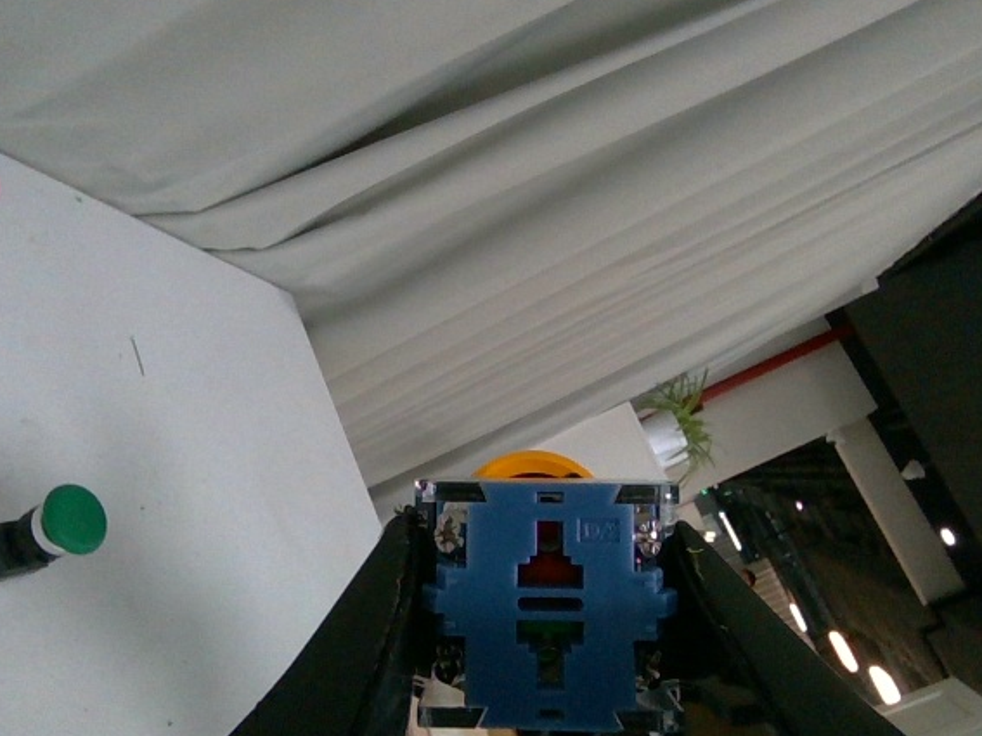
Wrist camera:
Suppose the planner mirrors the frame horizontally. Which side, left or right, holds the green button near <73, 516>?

Right.

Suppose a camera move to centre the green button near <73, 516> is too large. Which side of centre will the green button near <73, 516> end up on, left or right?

Right.

